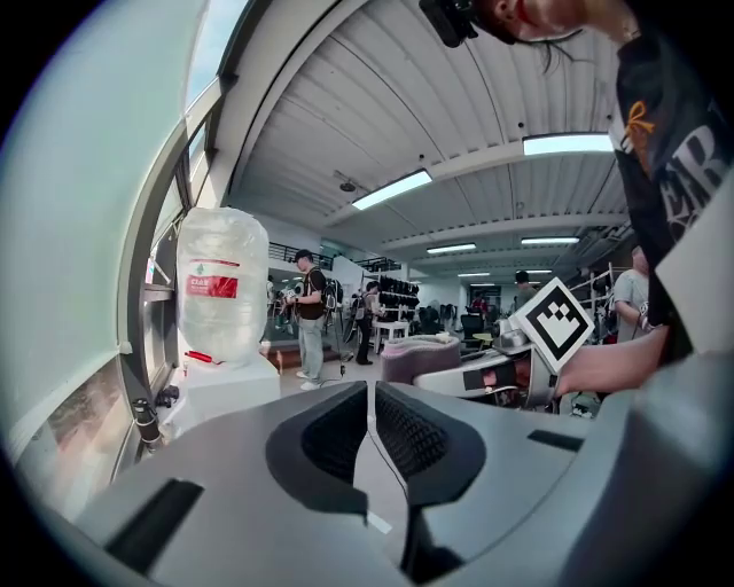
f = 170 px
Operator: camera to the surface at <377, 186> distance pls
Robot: 240.8 centimeters
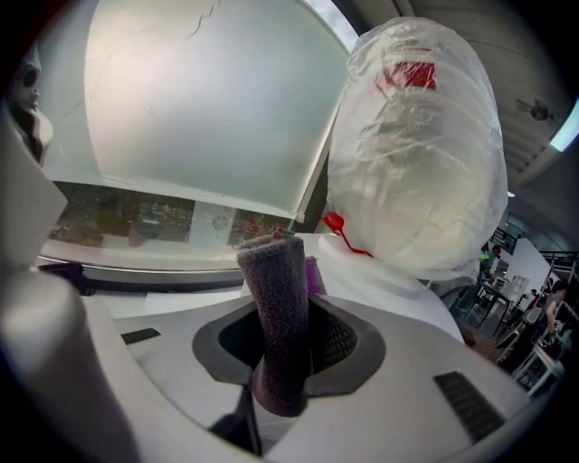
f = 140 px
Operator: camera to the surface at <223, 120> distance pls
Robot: 39.3 centimeters
